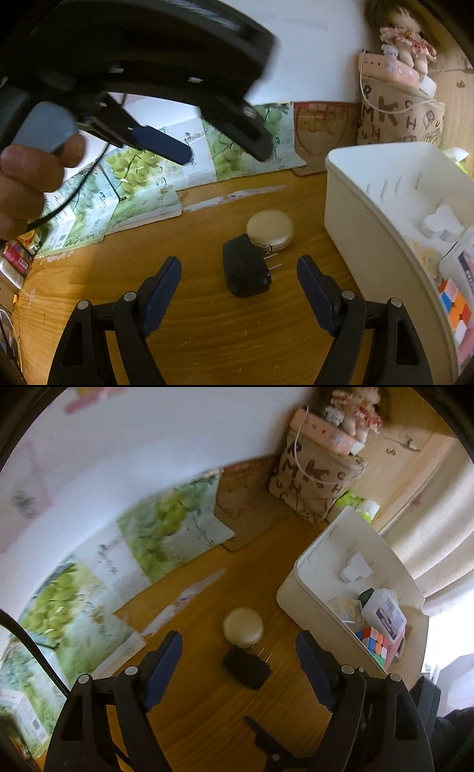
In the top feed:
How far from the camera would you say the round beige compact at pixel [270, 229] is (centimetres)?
About 18.7 centimetres
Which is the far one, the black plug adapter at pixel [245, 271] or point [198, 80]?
The black plug adapter at pixel [245, 271]
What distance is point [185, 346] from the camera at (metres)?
About 0.122 metres
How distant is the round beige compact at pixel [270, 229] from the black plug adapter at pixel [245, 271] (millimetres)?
About 57 millimetres
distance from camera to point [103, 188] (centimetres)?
About 28.8 centimetres
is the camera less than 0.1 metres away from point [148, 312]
Yes
